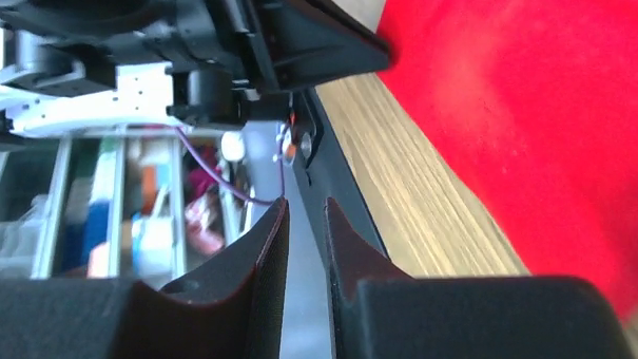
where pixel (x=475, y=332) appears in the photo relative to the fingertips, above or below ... Below
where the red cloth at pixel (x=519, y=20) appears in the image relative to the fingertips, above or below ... Above
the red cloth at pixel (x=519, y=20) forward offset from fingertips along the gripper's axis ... 91mm
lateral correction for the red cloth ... Right 101mm
